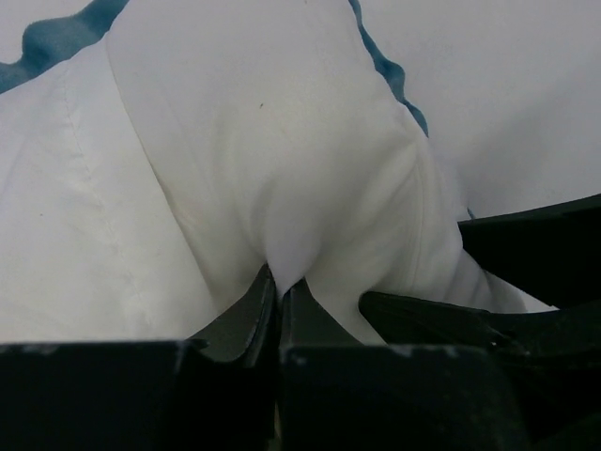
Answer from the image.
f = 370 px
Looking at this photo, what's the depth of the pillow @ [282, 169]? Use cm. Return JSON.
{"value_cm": 13.6}
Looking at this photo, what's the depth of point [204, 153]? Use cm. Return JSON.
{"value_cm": 15.1}
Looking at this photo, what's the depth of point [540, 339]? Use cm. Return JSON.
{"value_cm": 9.3}
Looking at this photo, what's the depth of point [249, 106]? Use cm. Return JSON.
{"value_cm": 14.6}
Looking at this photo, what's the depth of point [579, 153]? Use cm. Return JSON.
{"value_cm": 36.3}
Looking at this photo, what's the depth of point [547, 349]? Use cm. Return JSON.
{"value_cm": 8.7}
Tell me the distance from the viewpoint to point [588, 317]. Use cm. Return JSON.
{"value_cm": 8.8}
